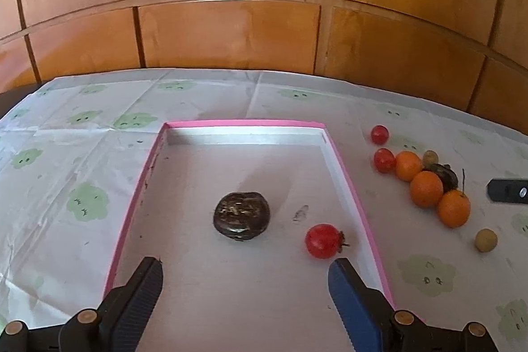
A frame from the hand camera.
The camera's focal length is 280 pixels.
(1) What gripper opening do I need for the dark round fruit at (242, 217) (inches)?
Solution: 1.8 inches.
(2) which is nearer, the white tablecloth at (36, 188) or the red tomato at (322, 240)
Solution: The red tomato.
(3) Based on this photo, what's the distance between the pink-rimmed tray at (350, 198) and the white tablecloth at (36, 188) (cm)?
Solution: 35.2 centimeters.
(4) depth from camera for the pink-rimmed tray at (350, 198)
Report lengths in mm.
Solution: 227 millimeters.
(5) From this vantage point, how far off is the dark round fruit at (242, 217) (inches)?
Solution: 8.2 inches.
